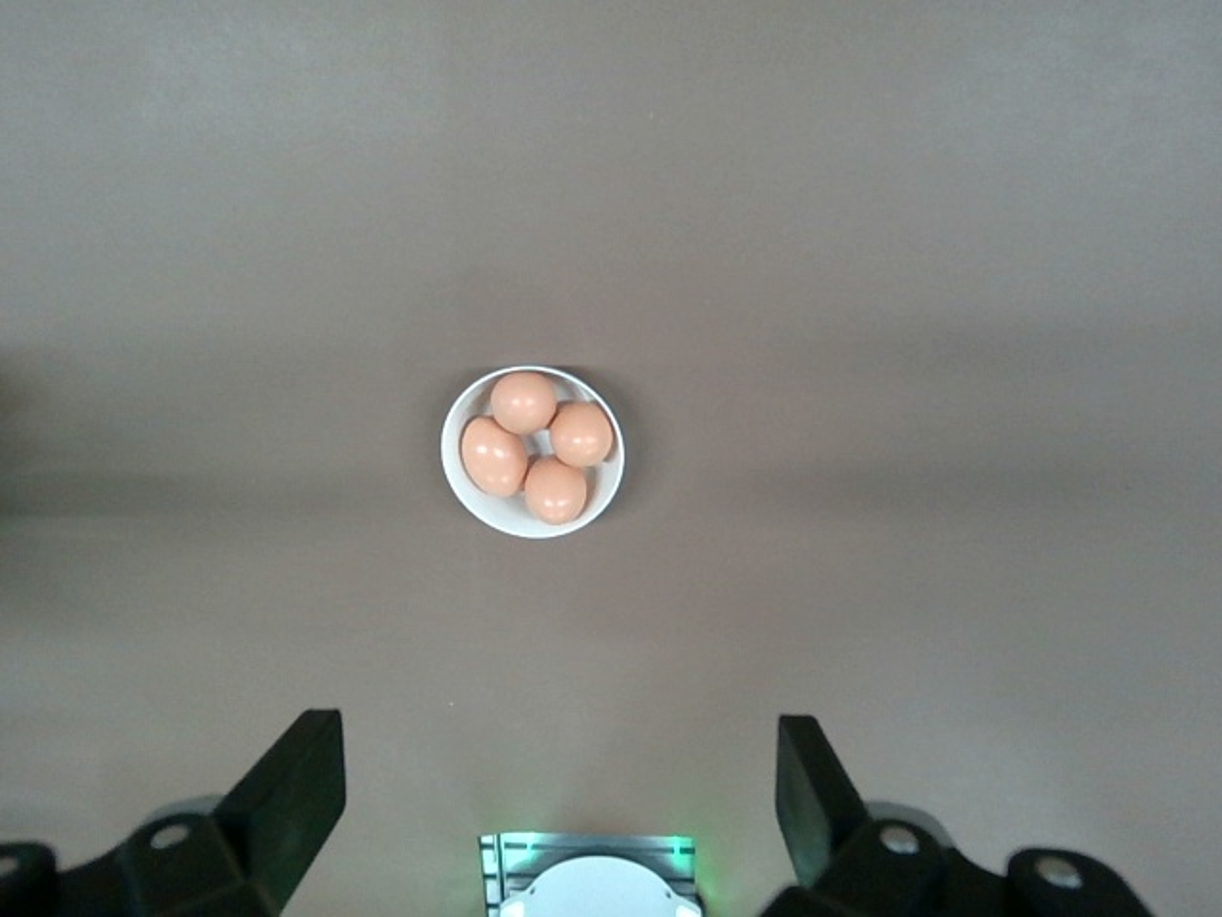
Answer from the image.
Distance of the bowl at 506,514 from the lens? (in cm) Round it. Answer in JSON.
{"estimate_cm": 51}

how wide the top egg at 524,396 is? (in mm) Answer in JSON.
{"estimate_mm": 39}

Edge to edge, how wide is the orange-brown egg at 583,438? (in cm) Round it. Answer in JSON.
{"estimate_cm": 4}

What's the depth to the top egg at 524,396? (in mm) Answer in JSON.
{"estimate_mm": 463}

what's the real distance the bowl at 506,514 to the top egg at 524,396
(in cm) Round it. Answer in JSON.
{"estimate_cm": 9}

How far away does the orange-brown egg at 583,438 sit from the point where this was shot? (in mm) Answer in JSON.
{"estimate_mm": 469}

